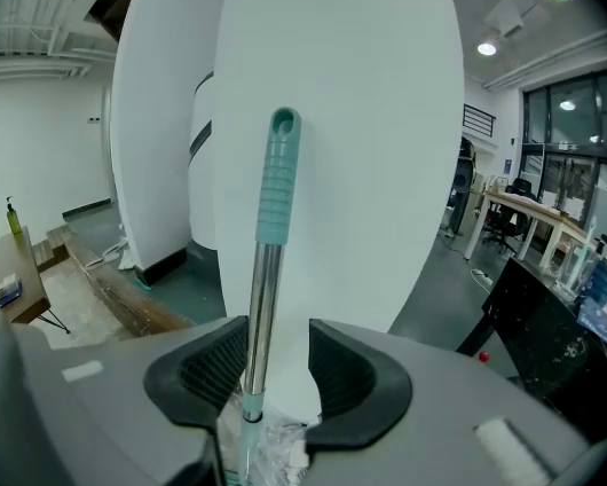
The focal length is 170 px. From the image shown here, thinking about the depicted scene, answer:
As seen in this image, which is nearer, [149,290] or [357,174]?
[357,174]

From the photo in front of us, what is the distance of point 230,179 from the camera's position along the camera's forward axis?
130mm

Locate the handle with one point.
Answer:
(266, 257)

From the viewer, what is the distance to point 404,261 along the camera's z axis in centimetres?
12.2

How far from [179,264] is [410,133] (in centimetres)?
119.7

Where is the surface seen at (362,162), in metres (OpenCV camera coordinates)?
(0.038, -0.050, 0.102)

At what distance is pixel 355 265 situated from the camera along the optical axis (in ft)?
0.428

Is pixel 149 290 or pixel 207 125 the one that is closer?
pixel 207 125

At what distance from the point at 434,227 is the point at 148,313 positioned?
3.378 feet

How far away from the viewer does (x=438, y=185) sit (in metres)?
0.096

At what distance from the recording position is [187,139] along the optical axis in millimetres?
739

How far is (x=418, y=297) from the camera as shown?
990 millimetres

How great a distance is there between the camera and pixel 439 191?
0.097m

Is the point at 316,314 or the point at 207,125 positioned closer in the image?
the point at 316,314

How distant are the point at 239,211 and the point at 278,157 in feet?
0.203

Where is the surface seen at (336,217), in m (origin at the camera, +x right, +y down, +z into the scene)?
(0.023, -0.018, 0.119)

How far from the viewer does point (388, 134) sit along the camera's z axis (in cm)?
9.2

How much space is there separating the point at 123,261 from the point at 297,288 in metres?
1.394
